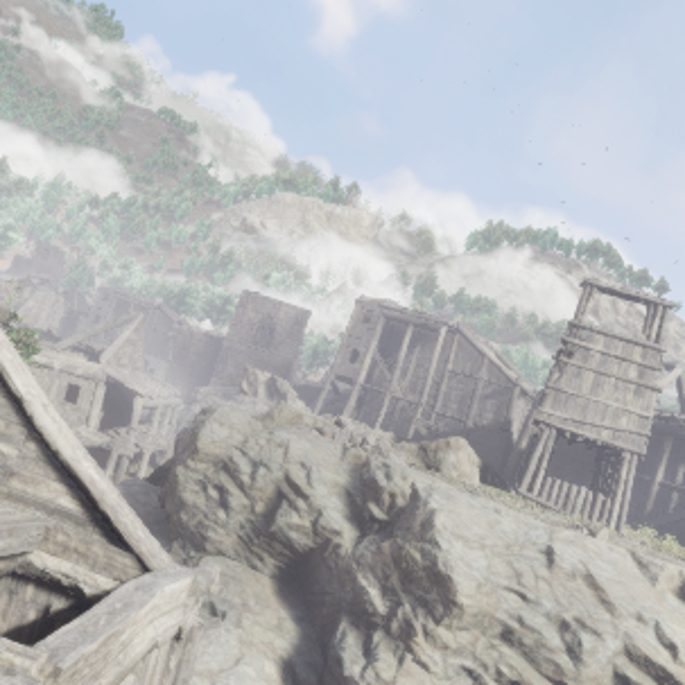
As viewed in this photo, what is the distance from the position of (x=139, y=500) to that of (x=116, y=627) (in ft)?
51.5

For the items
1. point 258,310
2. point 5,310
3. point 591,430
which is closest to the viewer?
point 5,310

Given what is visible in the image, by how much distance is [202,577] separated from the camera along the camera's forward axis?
11151 mm

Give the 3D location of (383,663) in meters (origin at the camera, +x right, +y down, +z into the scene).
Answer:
(0.87, 6.96, 16.12)

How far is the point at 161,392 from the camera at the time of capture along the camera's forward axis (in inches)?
1545

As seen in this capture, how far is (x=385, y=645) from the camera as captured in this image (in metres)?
16.7

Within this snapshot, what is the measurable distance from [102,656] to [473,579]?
11.1 metres

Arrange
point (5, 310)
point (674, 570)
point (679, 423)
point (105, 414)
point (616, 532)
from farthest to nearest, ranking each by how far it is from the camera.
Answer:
point (105, 414)
point (679, 423)
point (616, 532)
point (674, 570)
point (5, 310)

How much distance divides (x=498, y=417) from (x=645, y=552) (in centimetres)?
2420

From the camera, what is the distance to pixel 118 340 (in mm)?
36597

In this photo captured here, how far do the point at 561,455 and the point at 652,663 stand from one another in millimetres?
18994

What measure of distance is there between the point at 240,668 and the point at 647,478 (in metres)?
20.6

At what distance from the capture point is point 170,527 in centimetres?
2107

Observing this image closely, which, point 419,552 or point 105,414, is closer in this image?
point 419,552

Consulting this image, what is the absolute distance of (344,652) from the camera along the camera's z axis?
1662 centimetres

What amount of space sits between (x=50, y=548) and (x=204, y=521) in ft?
32.8

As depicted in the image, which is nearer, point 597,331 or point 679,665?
point 679,665

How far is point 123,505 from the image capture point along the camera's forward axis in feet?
35.0

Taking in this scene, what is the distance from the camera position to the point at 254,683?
53.8 ft

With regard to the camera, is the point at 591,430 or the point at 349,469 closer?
the point at 349,469

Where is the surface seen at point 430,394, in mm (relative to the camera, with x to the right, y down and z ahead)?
(5777, 3416, 48126)

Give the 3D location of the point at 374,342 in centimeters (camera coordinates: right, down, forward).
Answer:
(207, -2, 4847)

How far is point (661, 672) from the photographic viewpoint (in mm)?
16919
